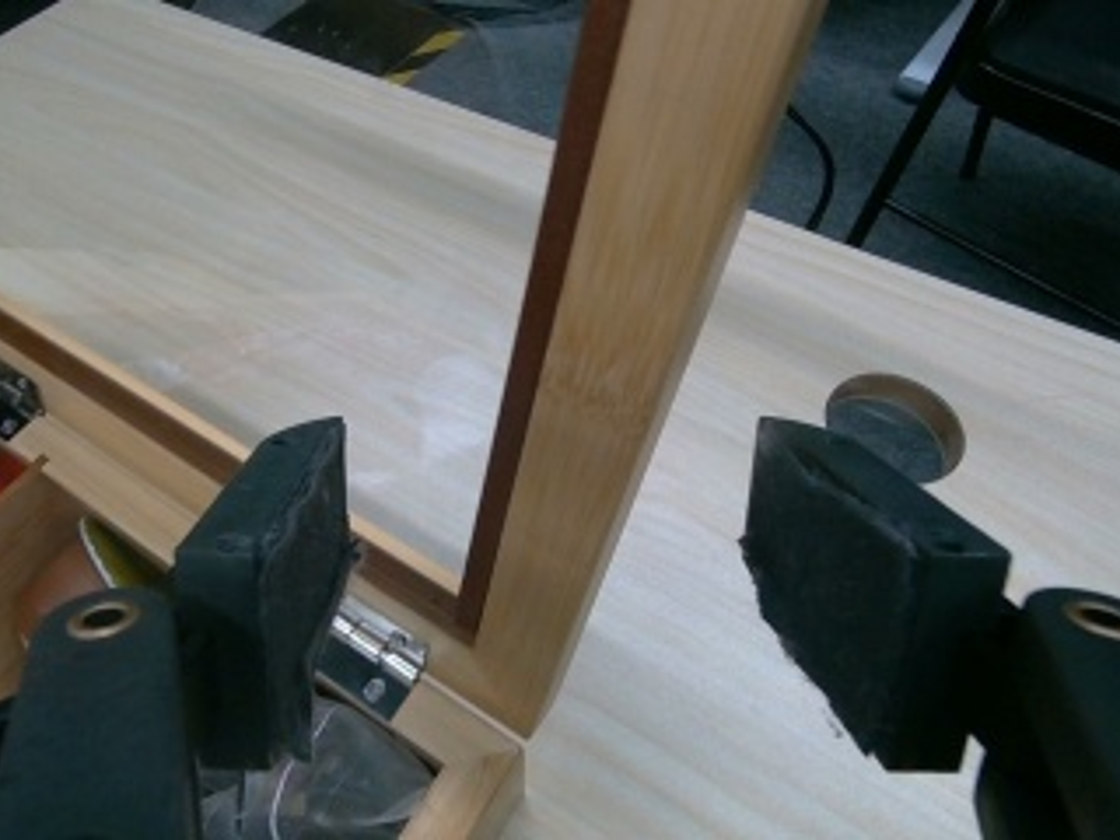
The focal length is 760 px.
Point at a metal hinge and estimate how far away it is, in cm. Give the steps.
Location: (372, 663)
Endpoints: (348, 691), (391, 623)
Size in pixels = √((391 - 348)² + (691 - 623)²) = 80 px
Actual size ≈ 1.8 cm
Distance from the camera = focal length × actual size / size in pixels = 760 × 1.8 / 80 = 17.1 cm
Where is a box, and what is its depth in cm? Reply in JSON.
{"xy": [131, 453], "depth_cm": 20.0}
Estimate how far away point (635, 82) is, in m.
0.087
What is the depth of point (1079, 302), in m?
1.099
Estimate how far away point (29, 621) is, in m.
0.204
